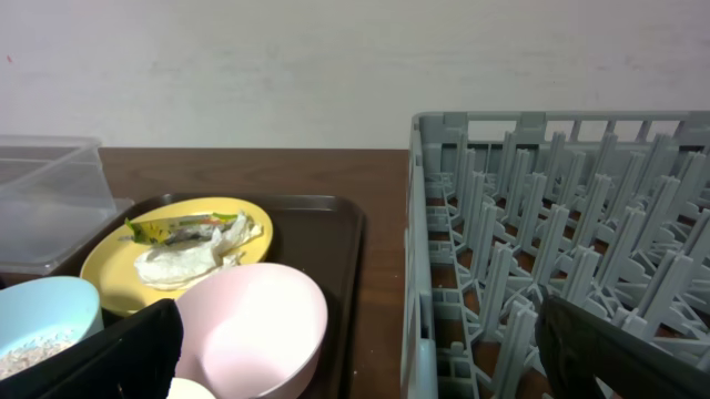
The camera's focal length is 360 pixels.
* **the pink bowl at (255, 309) left/right of gripper:** left
* **the yellow plate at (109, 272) left/right of gripper:** left
* **the yellow plate forward offset from fingertips along the tool axis:** 221 millimetres
